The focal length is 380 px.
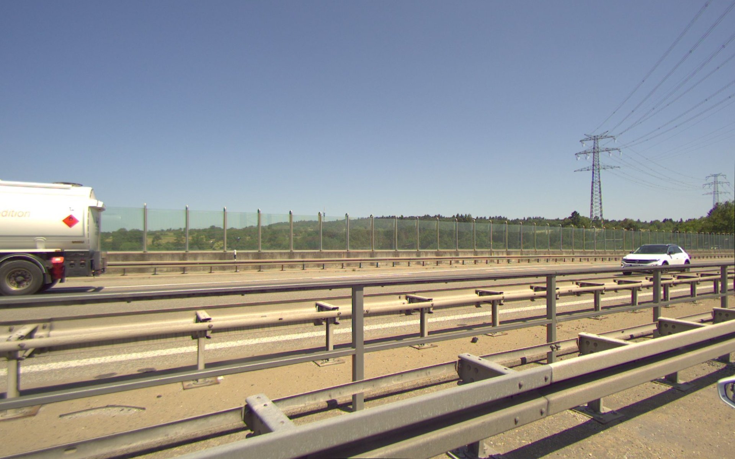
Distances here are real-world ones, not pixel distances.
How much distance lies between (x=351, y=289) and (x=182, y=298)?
4.85 m

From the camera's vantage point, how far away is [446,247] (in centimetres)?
3043

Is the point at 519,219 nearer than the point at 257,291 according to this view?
No

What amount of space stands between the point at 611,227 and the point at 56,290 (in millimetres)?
49029

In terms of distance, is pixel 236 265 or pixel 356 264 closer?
pixel 236 265

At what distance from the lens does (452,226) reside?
31.0 metres

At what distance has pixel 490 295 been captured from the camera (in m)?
5.42

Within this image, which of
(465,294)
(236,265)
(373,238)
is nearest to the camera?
(465,294)

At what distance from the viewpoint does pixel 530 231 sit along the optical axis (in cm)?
3630

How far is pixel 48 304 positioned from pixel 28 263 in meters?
2.98

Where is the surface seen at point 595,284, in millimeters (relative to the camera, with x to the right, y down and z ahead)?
(4045, 901, 6785)

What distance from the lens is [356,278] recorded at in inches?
640

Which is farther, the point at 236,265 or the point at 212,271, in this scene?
the point at 236,265

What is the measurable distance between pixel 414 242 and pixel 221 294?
65.7ft

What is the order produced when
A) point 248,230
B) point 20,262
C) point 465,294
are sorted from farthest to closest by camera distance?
point 248,230 > point 20,262 > point 465,294

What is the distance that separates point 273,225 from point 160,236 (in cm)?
3538

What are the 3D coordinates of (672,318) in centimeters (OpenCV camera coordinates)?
(522, 144, 651)

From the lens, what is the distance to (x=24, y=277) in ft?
35.7

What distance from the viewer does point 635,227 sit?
153ft

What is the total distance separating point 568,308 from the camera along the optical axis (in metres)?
7.62

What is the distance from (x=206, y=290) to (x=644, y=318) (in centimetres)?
1123

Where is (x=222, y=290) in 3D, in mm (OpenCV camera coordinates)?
(-4658, 1756, 11912)

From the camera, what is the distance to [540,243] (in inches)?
1459
